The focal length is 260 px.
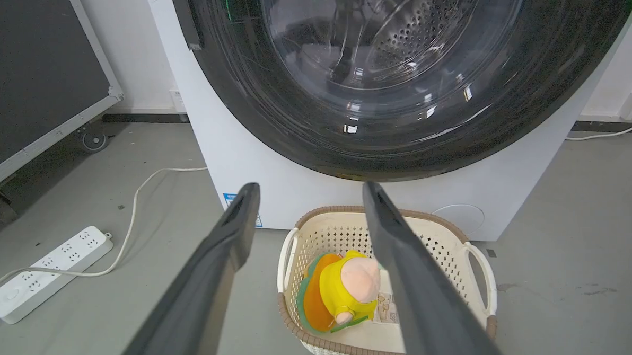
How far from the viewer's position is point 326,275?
438 mm

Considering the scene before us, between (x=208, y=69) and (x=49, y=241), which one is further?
(x=49, y=241)

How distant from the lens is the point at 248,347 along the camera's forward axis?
454 millimetres

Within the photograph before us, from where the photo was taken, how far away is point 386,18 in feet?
1.095

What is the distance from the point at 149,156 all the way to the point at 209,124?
2.190ft

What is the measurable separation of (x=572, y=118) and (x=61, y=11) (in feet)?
4.333

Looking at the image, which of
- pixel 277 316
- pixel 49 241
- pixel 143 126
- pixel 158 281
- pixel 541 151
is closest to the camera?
pixel 541 151

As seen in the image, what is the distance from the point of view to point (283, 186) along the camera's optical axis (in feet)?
1.671

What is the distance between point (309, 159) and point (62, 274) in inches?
24.67

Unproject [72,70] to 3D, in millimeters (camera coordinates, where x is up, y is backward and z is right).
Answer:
(354, -813, -806)

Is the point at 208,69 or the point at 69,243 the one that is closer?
the point at 208,69

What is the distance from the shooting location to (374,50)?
362 millimetres

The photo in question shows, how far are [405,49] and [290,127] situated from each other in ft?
0.648

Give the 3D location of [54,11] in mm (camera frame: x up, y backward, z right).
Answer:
(514, -736, -807)

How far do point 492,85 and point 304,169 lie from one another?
0.309m

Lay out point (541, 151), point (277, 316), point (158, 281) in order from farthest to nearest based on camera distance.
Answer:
point (158, 281) → point (277, 316) → point (541, 151)

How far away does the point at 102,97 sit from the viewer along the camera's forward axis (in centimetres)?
93.0

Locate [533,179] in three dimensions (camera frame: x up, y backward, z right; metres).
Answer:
(-0.003, -0.434, 0.376)

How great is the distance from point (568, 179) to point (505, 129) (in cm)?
63.4

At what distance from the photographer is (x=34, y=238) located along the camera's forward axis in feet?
2.199

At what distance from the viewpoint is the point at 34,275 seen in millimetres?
548

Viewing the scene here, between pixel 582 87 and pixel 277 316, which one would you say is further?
pixel 277 316

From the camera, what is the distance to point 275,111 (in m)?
0.374
